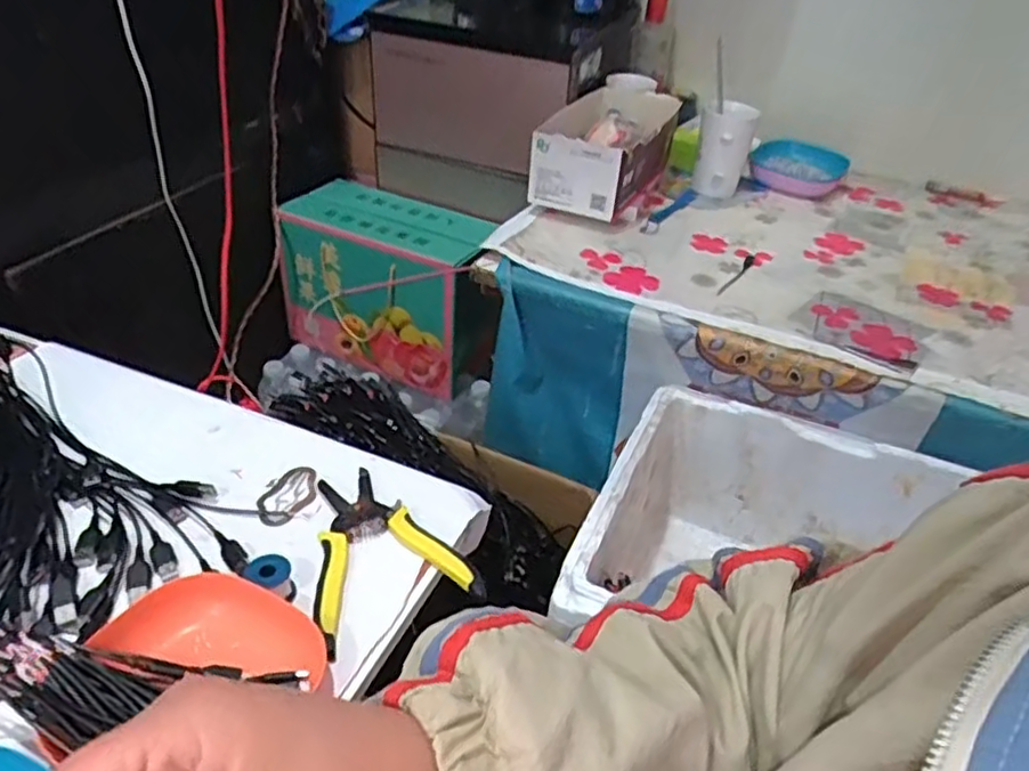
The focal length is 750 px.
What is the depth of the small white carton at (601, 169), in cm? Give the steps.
Edges: (529, 155), (668, 154)
Real size parallel to the image plane ≈ 19.2 cm
Size in pixels = √((668 − 529)² + (155 − 154)²) = 139 px
Distance from the camera = focal length × real size / size in pixels = 750 × 19.2 / 139 = 103.6 cm
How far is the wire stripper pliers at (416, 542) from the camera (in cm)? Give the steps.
Edges: (313, 620), (462, 555)
Real size parallel to the image plane ≈ 12.0 cm
Size in pixels = √((462 − 313)² + (620 − 555)²) = 163 px
Distance from the camera = focal length × real size / size in pixels = 750 × 12.0 / 163 = 55.2 cm
